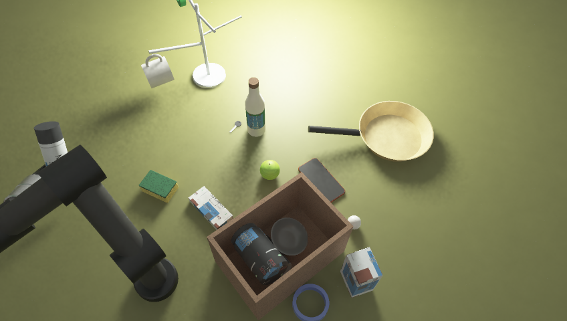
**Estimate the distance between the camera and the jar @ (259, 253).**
Around 3.4 ft.

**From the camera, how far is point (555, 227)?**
I'd say 4.1 ft.

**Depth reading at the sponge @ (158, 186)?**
4.1 ft.

